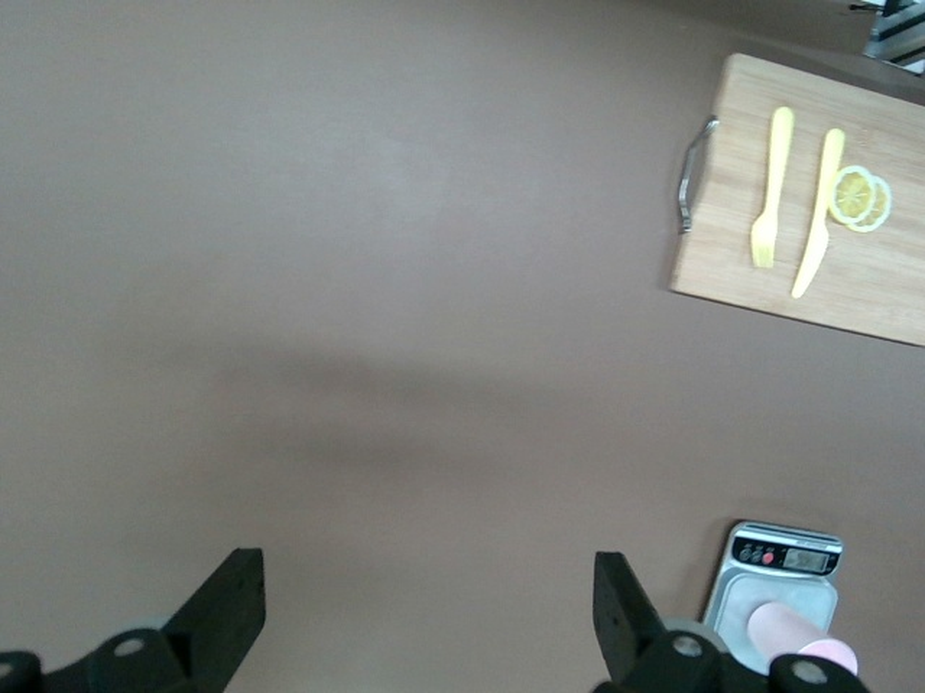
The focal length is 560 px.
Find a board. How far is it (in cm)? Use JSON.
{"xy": [737, 273], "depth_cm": 59.0}
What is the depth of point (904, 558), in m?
0.685
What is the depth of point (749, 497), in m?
0.642
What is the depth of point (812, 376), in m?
0.627
